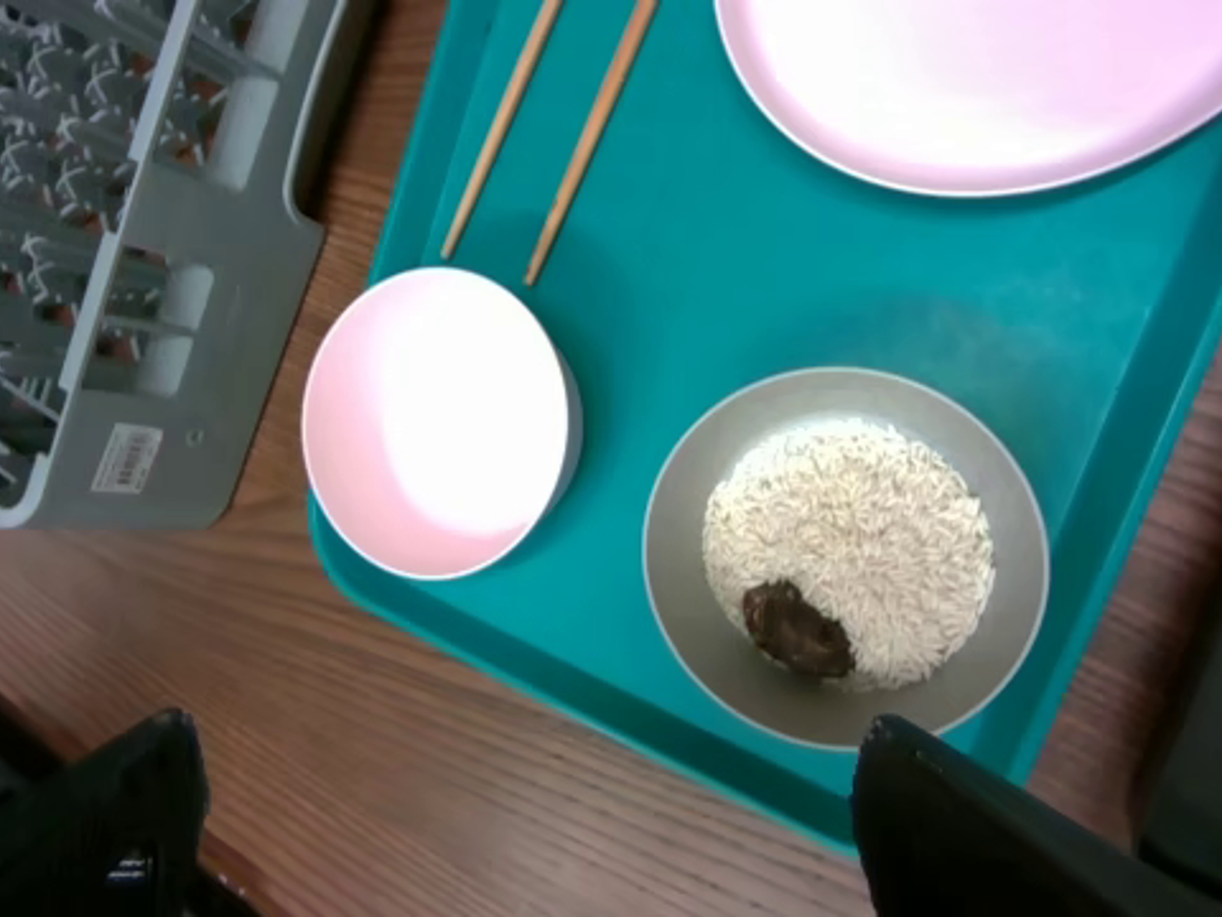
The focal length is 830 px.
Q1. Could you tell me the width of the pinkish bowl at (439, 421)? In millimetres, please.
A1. About 117 millimetres.

